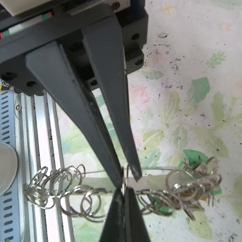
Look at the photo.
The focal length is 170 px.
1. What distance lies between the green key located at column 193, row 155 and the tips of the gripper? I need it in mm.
197
